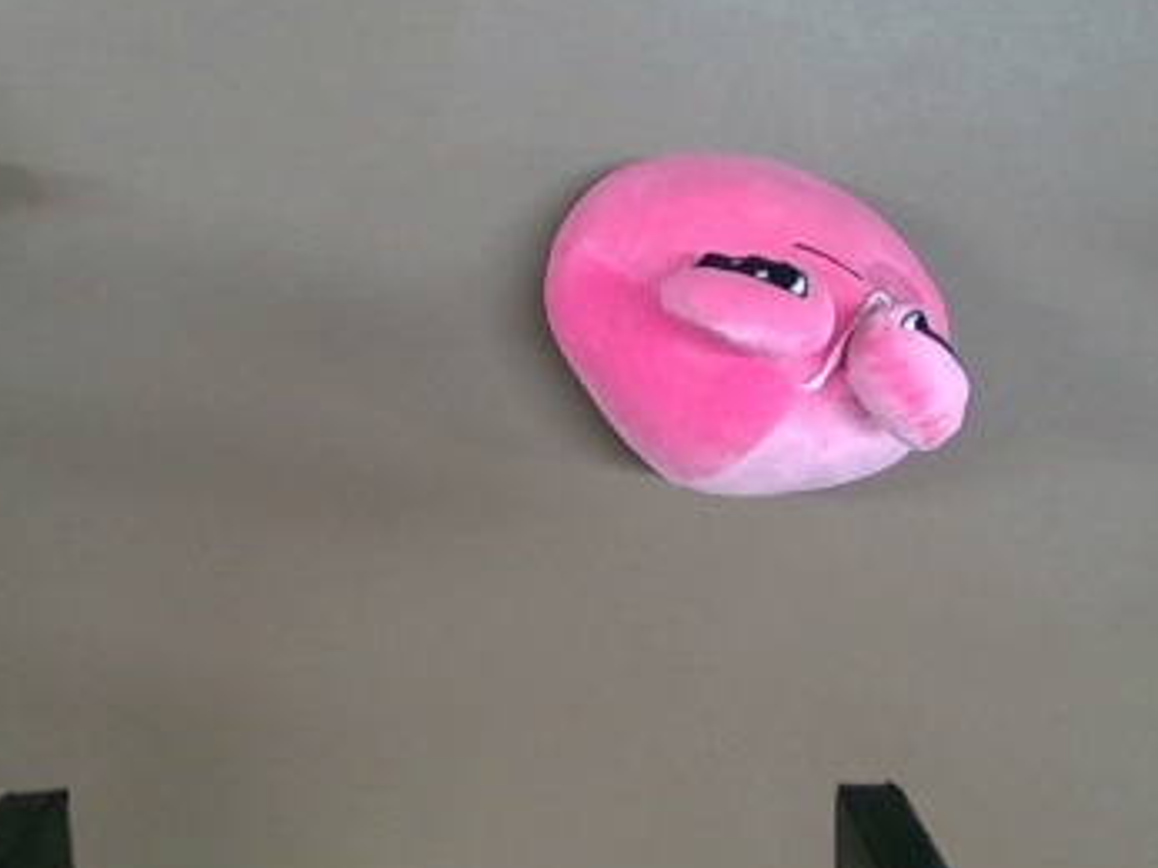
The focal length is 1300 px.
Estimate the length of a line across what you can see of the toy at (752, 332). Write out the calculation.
Actual size: about 15.4 cm
Edge pixels: (699, 154), (800, 489)
Apparent size = sqrt((800 - 699)^2 + (489 - 154)^2) = 350 px
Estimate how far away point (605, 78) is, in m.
0.646
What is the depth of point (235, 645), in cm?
71.1
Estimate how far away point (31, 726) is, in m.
0.725
